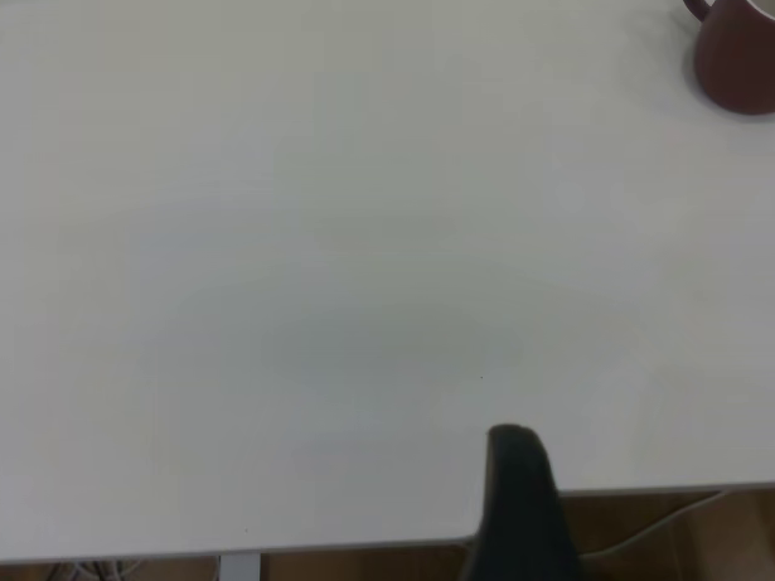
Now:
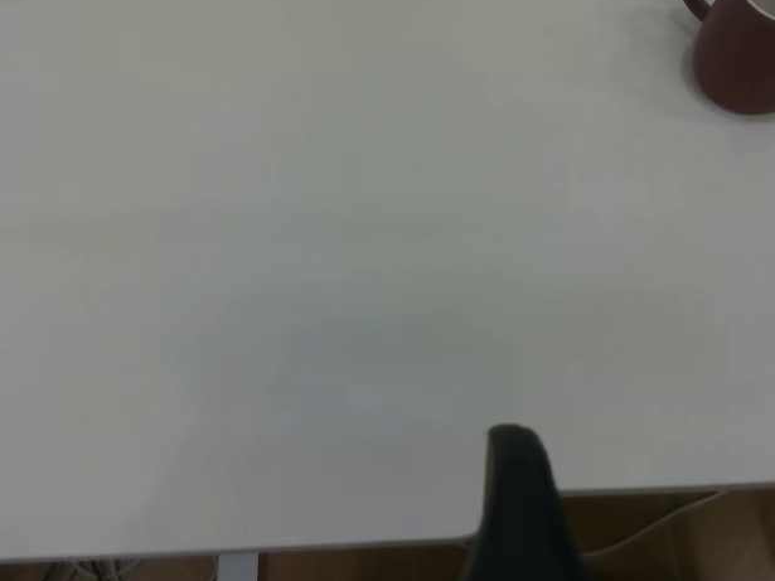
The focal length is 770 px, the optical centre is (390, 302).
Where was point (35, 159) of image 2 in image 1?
[36, 160]
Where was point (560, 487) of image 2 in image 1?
[559, 487]
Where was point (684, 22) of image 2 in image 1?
[684, 22]
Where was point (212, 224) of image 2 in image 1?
[212, 225]
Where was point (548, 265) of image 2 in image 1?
[548, 265]
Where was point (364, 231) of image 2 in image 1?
[364, 232]
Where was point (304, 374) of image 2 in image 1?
[304, 375]
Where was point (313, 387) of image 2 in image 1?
[313, 388]
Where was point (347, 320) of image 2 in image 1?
[347, 321]
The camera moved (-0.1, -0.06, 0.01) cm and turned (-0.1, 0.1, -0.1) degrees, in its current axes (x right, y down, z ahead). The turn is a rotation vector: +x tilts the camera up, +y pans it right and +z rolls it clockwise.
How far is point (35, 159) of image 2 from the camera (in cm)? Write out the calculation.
Match in image 1: (36, 160)
Lens distortion: small
With the camera's turn undone = (36, 160) rotated by (0.1, -0.1, 0.1) degrees = (35, 158)
Parallax in y = 158 - 159 = -1 px, too small to triangulate
Depth ≈ 55.3 cm
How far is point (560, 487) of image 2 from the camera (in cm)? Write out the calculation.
Match in image 1: (559, 487)
Lens distortion: small
With the camera's turn undone = (559, 487) rotated by (0.1, -0.1, 0.1) degrees = (557, 486)
Parallax in x = 557 - 560 = -3 px, too small to triangulate
Depth ≈ 46.1 cm
